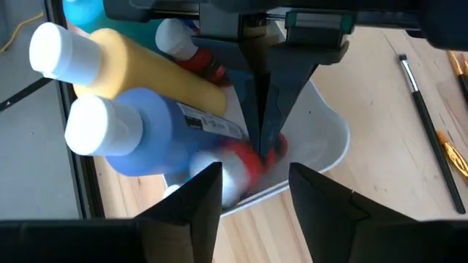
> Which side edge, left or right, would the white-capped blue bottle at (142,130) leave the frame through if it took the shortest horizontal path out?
left
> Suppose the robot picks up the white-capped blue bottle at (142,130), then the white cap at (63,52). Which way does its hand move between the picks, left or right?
left
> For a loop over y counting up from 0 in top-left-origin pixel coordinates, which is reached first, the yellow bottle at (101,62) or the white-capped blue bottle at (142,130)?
the yellow bottle
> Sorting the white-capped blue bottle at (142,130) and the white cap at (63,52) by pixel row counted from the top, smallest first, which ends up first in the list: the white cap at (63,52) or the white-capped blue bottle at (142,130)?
the white cap
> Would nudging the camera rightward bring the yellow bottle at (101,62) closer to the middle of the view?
no
